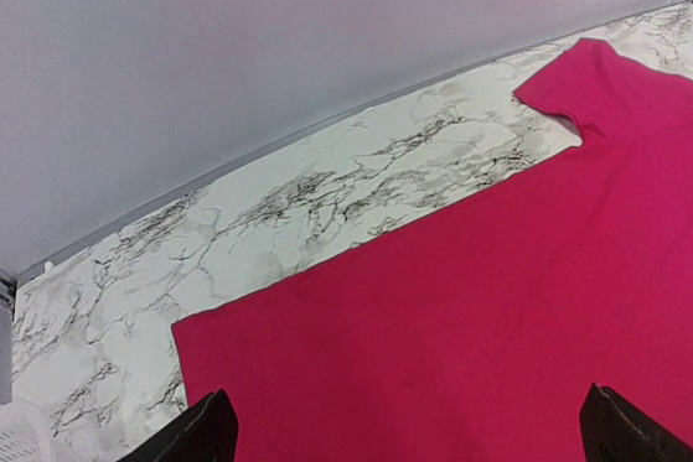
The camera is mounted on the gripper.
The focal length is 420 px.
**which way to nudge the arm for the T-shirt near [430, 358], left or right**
Right, no doubt.

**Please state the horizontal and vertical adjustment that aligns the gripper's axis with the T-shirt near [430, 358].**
You'd move 0.017 m right and 0.129 m down.

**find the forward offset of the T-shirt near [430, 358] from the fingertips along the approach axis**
The T-shirt near [430, 358] is 0.147 m ahead.

